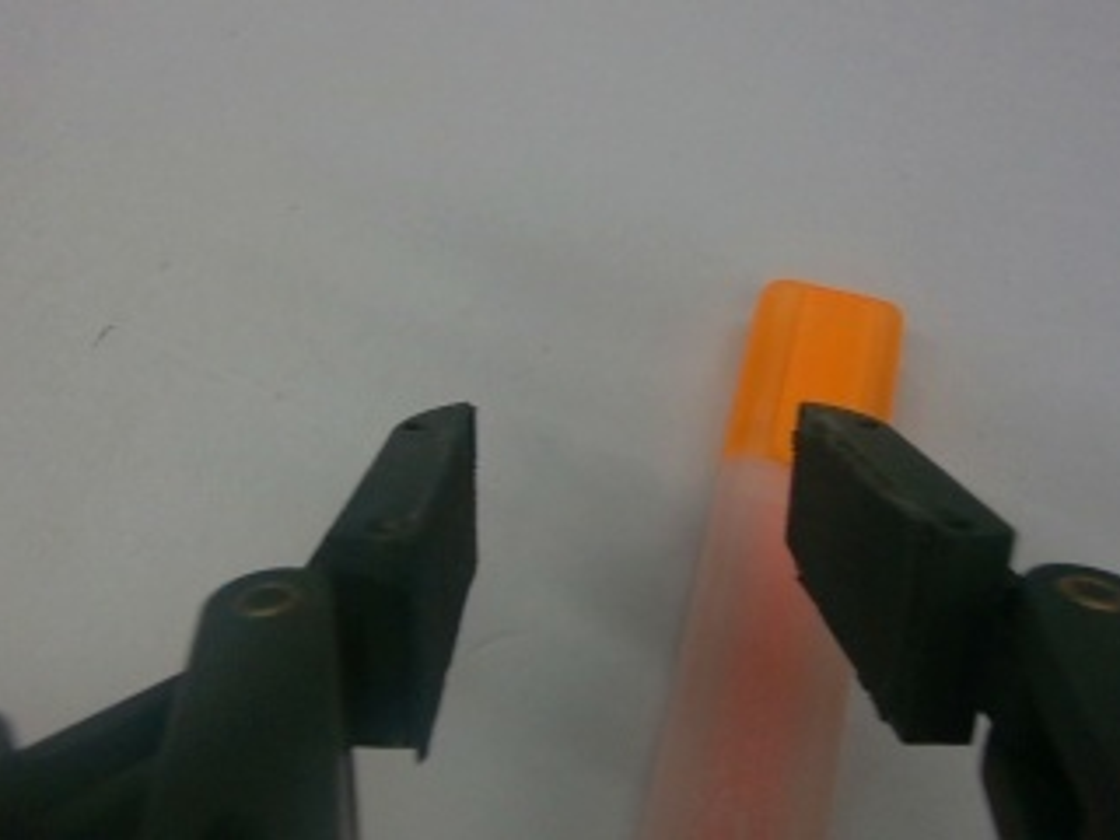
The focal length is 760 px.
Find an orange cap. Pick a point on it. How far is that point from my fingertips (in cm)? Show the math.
Where the fingertips would meet: at (629, 463), depth ≈ 11.2 cm
Orange cap: at (827, 358), depth ≈ 13.6 cm
Forward = object depth − fingertip depth = 13.6 − 11.2 = 2.4 cm
Right of the fingertips ≈ 3.7 cm
Down from the fingertips ≈ -1.7 cm
Distance = √(forward² + right² + down²) = √(2.4² + 3.7² + (-1.7)²) = 4.7 cm
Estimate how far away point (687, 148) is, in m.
0.17
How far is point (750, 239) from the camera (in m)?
0.16
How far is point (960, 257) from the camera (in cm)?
15.3
